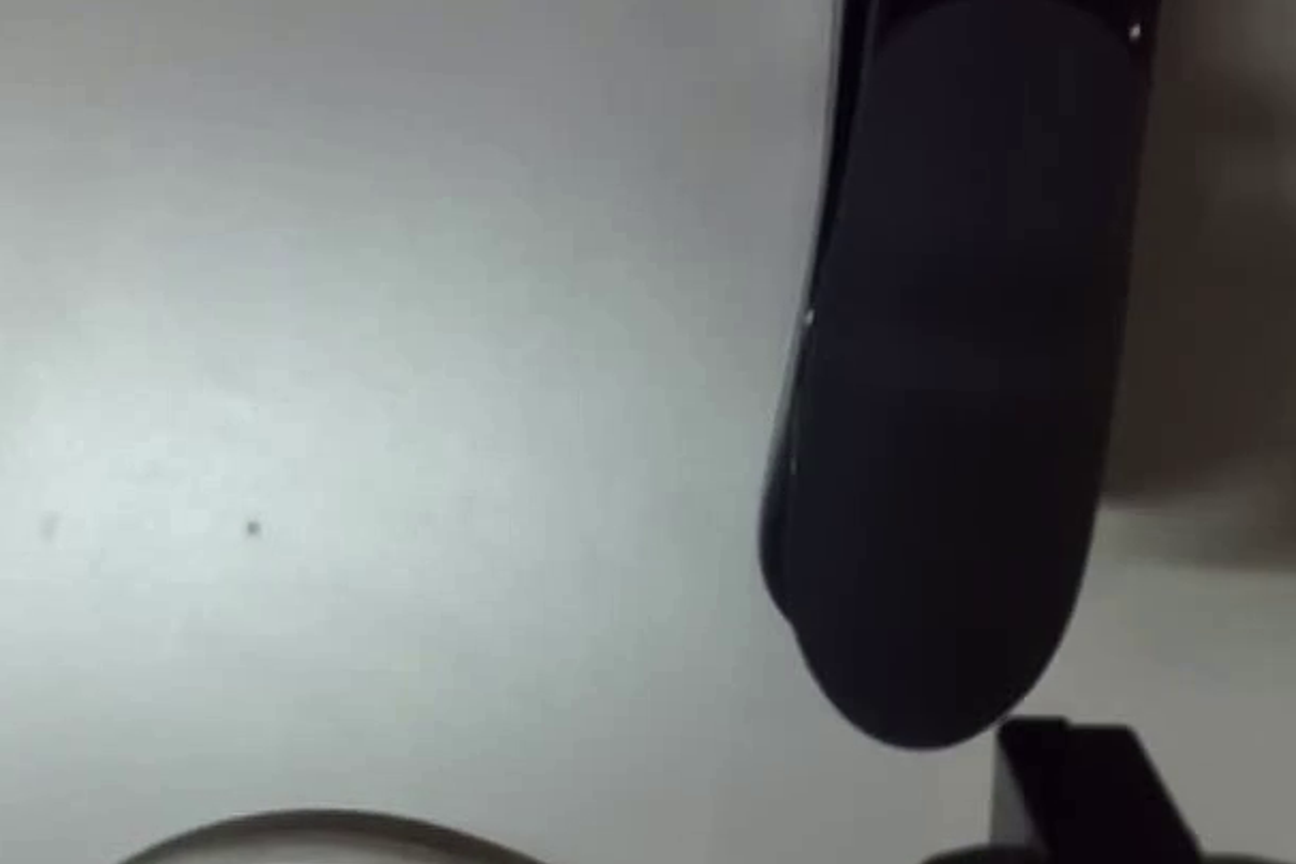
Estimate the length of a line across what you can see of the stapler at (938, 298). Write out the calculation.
True size ≈ 3.6 cm
Endpoints: (809, 280), (1122, 324)
Apparent size = √((1122 - 809)² + (324 - 280)²) = 316 px
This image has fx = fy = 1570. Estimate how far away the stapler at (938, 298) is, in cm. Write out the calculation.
Depth = focal length · true size / apparent size = 1570 · 3.6 / 316 = 17.9 cm
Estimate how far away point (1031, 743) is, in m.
0.162
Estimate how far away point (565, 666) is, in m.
0.253
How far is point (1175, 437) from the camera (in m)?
0.241
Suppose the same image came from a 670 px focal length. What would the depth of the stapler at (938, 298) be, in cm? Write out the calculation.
Depth = focal length · true size / apparent size = 670 · 3.6 / 316 = 7.6 cm
